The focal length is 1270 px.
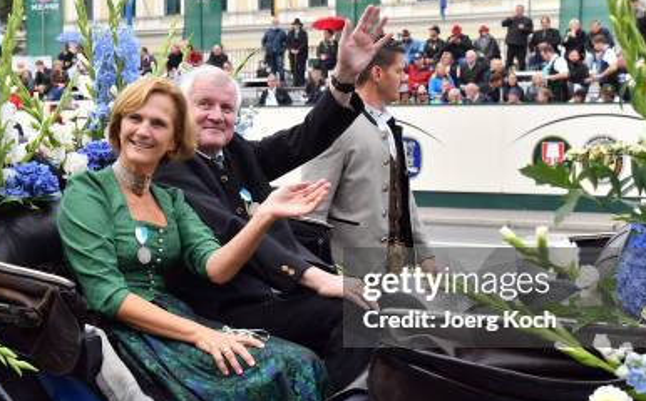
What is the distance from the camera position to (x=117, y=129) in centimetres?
405

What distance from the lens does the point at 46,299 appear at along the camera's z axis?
3407 millimetres

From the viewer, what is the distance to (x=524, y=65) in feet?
82.0

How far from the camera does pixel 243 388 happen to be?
3.58 meters

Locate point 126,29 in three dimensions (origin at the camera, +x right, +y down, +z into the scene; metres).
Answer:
(-0.81, -0.70, 5.20)

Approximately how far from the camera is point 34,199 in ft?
13.7

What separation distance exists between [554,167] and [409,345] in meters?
0.52

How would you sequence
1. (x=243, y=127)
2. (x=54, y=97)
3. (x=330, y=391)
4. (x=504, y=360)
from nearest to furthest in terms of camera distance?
(x=504, y=360) → (x=330, y=391) → (x=243, y=127) → (x=54, y=97)

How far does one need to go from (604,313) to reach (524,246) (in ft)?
0.70

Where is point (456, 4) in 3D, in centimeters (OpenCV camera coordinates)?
(631, -935, 6095)

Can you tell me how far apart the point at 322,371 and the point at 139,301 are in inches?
22.7

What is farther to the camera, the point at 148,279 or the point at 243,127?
the point at 243,127

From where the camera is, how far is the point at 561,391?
2.73m

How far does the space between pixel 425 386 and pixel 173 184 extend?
5.91ft

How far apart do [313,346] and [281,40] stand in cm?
2710

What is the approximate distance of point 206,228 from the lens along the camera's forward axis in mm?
4158

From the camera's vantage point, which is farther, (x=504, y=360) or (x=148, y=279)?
(x=148, y=279)

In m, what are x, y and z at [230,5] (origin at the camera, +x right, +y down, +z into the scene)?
(-4.92, -10.34, 67.38)

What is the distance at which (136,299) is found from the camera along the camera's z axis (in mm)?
3717

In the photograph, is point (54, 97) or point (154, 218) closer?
point (154, 218)

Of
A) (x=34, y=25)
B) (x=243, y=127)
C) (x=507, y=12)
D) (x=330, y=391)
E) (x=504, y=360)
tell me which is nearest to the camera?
(x=504, y=360)

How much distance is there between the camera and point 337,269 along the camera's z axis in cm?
456

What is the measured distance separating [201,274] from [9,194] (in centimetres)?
69
